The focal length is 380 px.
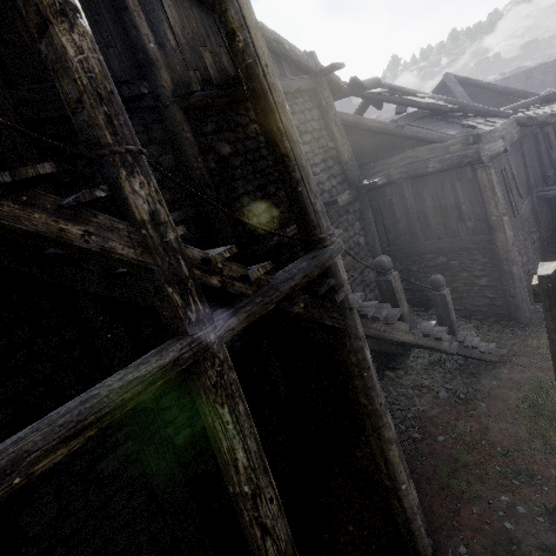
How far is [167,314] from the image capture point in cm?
323

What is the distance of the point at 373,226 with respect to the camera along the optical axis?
1023 centimetres

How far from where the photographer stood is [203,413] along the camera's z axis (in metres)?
3.46

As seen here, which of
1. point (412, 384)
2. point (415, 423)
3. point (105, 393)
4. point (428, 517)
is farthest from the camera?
point (412, 384)

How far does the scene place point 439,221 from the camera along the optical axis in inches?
473

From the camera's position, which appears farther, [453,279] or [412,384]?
[453,279]

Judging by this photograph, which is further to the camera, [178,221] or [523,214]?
[523,214]

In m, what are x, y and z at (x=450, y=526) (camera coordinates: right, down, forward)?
(2.78, 4.04, 6.67)

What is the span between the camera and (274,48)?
7998 mm

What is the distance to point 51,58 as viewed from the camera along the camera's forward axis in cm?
265

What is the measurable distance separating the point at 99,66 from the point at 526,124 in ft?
51.4

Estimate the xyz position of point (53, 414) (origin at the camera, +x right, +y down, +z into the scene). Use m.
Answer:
(-1.54, 0.93, 2.46)

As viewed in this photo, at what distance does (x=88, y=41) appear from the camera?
2.73 m

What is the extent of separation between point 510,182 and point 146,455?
13.1 m

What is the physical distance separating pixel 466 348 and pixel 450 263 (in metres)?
4.31

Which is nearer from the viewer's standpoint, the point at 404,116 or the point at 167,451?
the point at 167,451

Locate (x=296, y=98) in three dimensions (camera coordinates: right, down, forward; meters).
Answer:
(0.40, -4.12, 8.53)

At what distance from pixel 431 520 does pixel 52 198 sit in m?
7.55

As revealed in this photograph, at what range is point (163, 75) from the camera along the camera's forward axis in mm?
5724

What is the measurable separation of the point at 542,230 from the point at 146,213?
53.2 feet

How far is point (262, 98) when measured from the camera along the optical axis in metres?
4.39

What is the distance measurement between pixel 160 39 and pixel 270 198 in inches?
133

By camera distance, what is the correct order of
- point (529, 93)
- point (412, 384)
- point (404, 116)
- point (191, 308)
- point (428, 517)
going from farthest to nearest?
point (529, 93) > point (404, 116) > point (412, 384) > point (428, 517) > point (191, 308)
